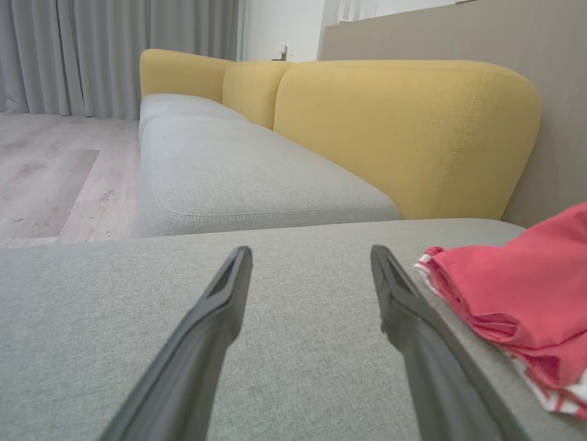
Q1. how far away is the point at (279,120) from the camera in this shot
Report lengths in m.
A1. I'd estimate 1.496 m.

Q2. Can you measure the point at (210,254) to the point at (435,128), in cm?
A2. ~59.6 cm

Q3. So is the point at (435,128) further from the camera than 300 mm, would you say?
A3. Yes

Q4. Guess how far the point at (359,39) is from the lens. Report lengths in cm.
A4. The depth is 139.8 cm.

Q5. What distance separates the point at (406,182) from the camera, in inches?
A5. 29.3 in.

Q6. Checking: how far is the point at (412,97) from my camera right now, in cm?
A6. 73.3 cm.

